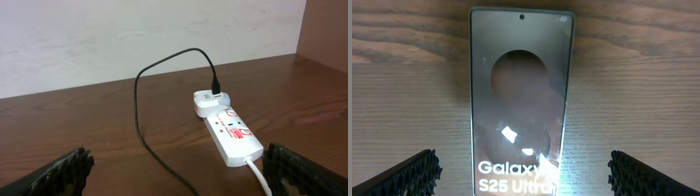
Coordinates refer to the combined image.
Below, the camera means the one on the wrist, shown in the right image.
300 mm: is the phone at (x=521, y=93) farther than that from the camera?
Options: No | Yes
No
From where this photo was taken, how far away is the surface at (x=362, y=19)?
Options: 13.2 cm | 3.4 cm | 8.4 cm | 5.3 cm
13.2 cm
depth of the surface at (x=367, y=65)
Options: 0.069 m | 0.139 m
0.139 m
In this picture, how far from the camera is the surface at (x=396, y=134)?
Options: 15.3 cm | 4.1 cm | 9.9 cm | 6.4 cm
15.3 cm
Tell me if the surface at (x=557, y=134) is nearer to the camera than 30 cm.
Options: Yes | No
Yes
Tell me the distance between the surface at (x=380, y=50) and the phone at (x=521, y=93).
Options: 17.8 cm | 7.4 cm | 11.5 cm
11.5 cm
